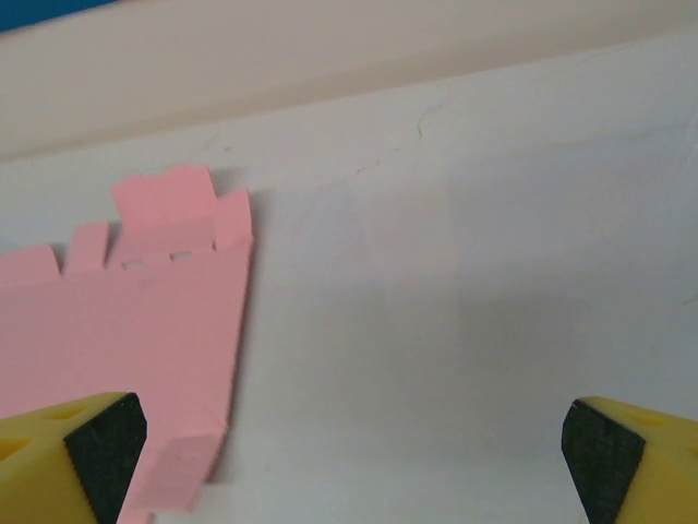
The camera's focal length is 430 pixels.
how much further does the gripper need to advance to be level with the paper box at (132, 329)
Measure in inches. The forward offset of the paper box at (132, 329) from the gripper's fingertips along the gripper's pointing direction is 7.3 in.
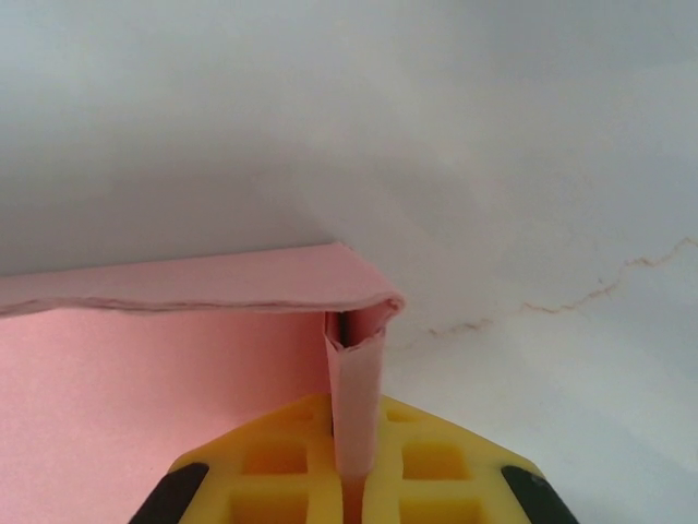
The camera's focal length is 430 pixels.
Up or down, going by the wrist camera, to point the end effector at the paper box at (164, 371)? To face the paper box at (164, 371) head-on, the arm should shift in its camera frame up.
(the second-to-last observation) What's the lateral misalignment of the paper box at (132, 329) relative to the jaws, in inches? Seen from the wrist camera, the paper box at (132, 329) is offset from the fingertips by 6.3 in to the left.
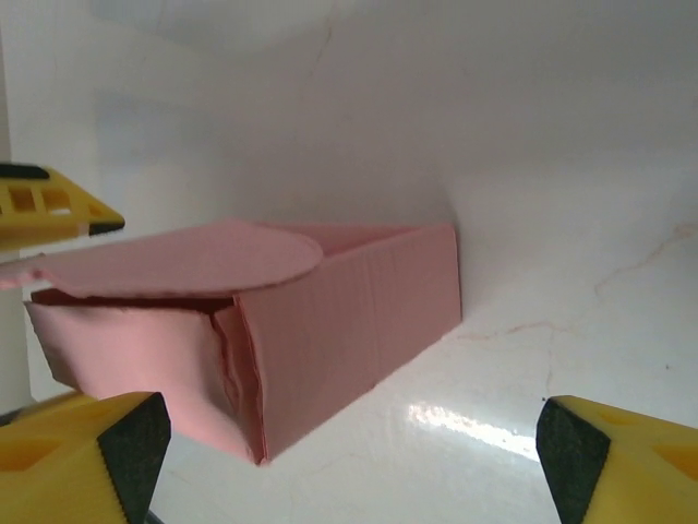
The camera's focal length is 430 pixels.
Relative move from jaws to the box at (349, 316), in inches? From the current fingertip position, the box at (349, 316) is reached by moving 0.0 in to the left, 0.3 in up and 1.1 in forward.
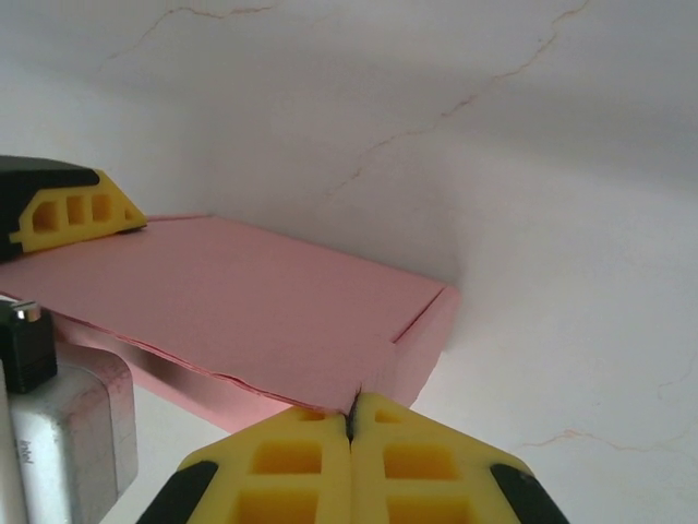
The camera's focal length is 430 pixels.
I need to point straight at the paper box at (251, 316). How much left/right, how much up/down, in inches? Getting the TCP in line with the paper box at (251, 316) takes 1.1 in to the left and 0.2 in up.
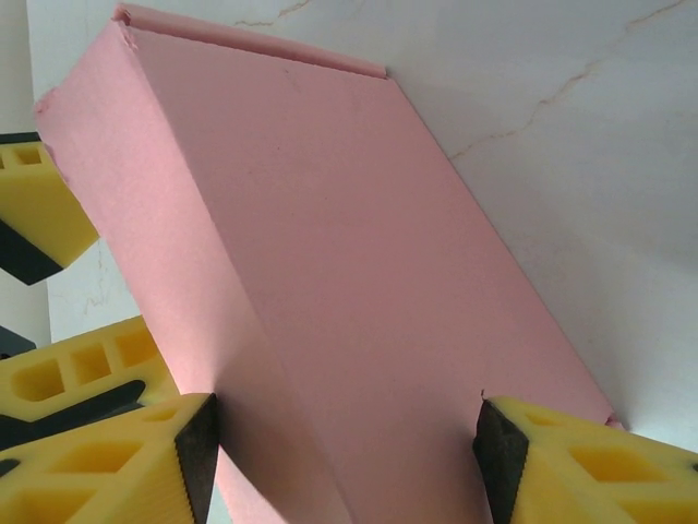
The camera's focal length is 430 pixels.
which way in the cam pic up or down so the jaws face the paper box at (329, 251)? In image space, the end effector points at the paper box at (329, 251) after moving up.
